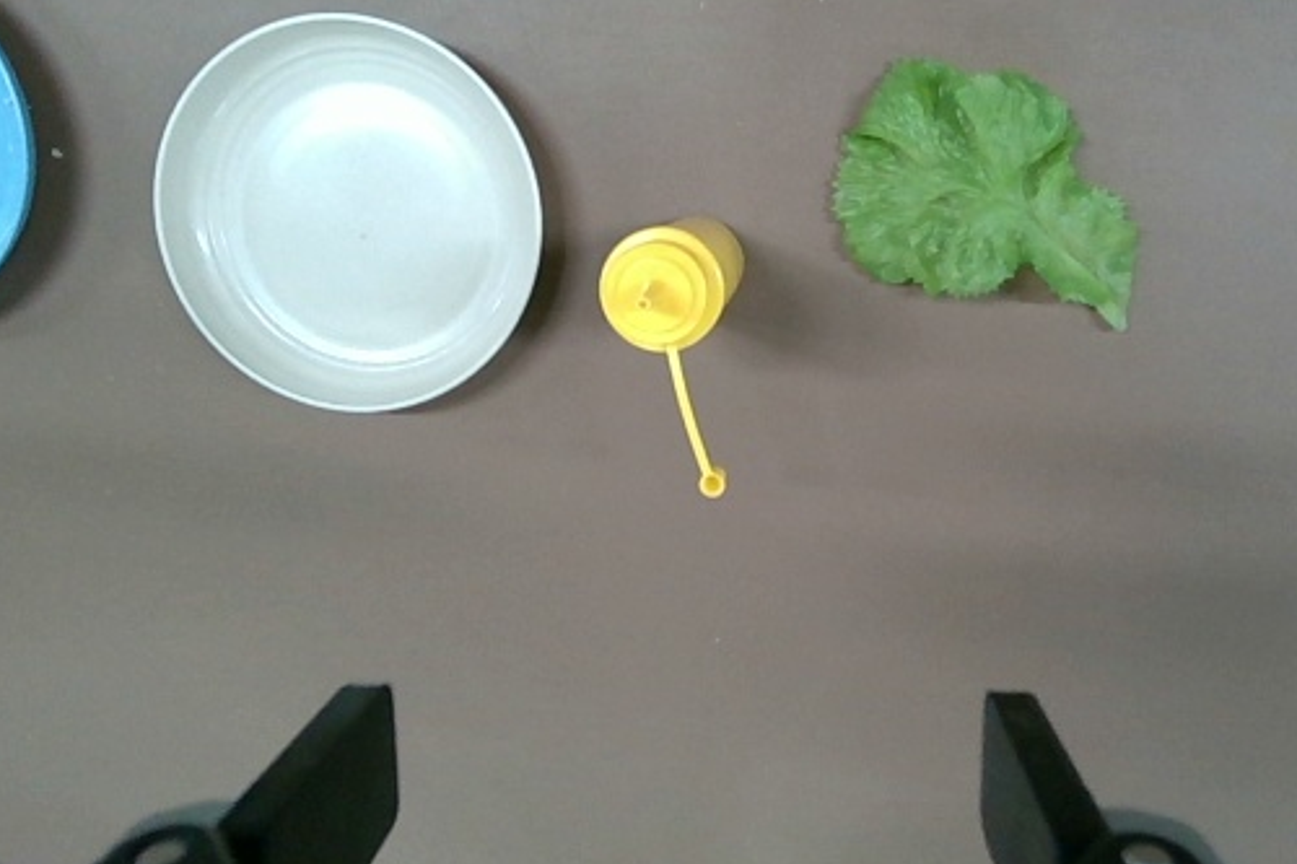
Which of the yellow squeeze bottle at column 673, row 273 or the green lettuce leaf could be slid right, as the camera sees it, without getting any closer to the other?
Answer: the green lettuce leaf
In this frame rotated by 180 degrees, is the green lettuce leaf to the left or right of the yellow squeeze bottle at column 673, row 273?
Answer: left
